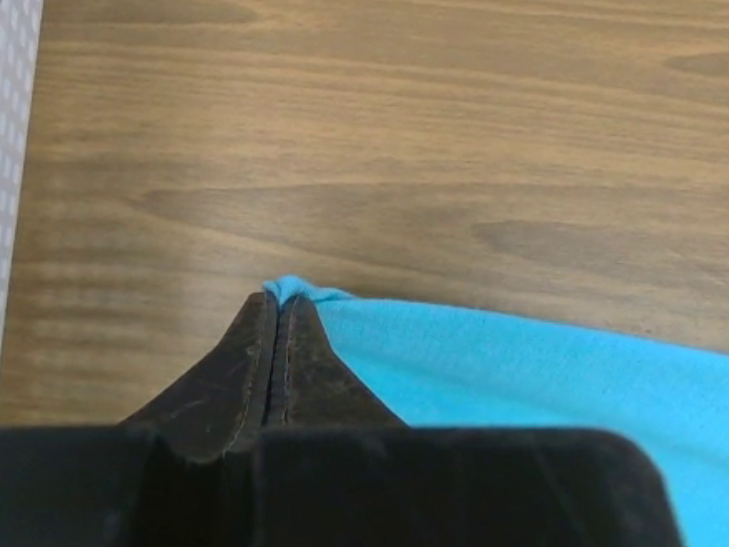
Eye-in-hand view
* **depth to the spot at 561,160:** 232 millimeters.
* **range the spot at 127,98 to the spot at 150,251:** 56 millimeters.
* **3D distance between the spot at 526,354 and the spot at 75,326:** 156 millimeters.
